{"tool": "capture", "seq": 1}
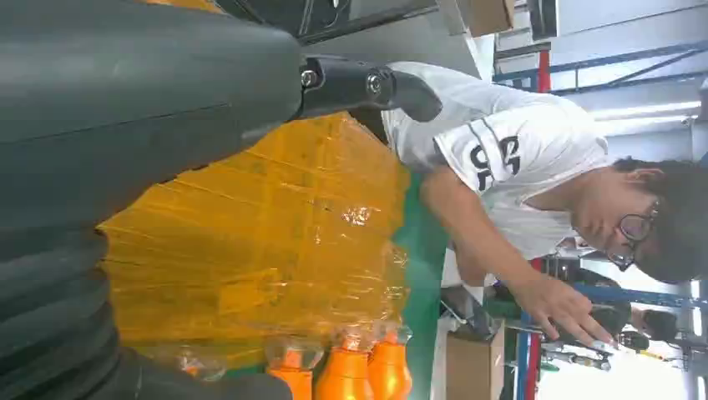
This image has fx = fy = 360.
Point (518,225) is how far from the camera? 86.3 cm
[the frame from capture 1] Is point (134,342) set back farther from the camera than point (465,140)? no
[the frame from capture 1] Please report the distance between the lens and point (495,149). 66.8 cm
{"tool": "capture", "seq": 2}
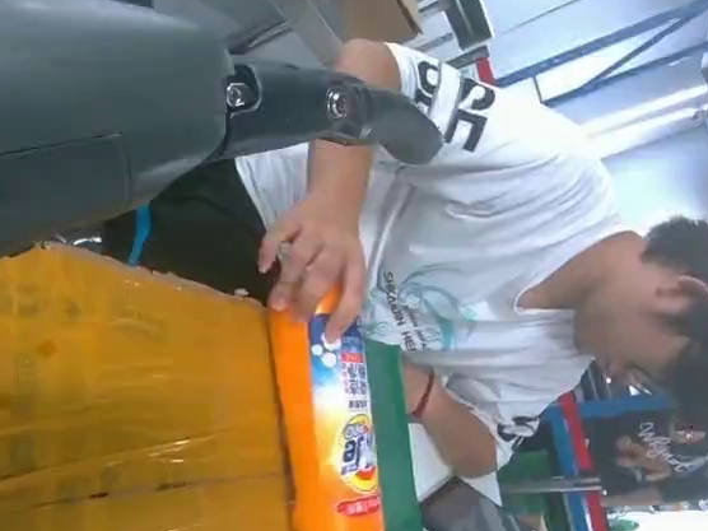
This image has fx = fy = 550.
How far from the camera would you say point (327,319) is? 46.8 cm
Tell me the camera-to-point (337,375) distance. 46.0 cm
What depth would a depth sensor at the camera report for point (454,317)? 76.5 cm
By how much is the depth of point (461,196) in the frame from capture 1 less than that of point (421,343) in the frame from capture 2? 12.6 cm
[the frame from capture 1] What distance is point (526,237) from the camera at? 87.9 cm
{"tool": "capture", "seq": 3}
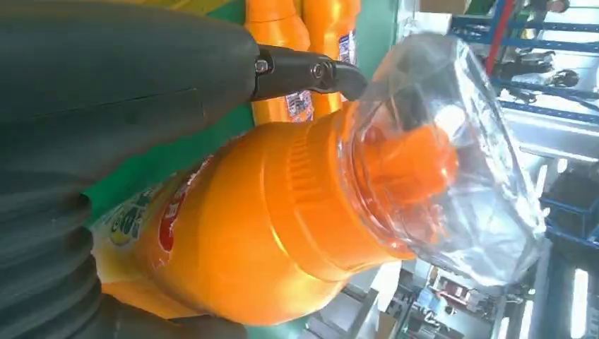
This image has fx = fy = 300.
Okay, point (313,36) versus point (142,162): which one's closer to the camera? point (142,162)
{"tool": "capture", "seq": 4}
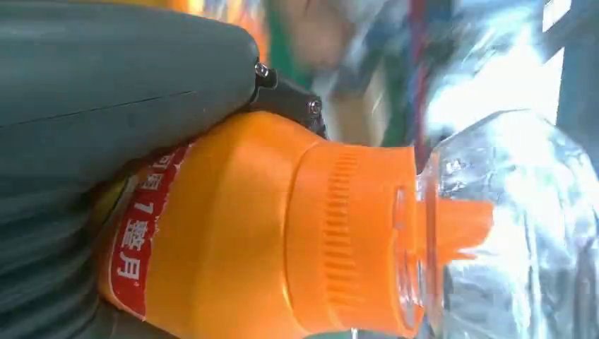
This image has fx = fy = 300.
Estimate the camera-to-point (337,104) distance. 91.6 cm
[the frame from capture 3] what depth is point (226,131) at 38.8 cm
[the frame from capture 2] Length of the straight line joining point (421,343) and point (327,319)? 34.7 cm
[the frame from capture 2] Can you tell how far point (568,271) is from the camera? 69.7 cm
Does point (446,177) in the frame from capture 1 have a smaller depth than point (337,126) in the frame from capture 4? yes
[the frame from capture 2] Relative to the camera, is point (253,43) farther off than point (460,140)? yes
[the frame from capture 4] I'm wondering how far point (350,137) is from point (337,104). 11.5 cm
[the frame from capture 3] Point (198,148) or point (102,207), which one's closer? point (102,207)
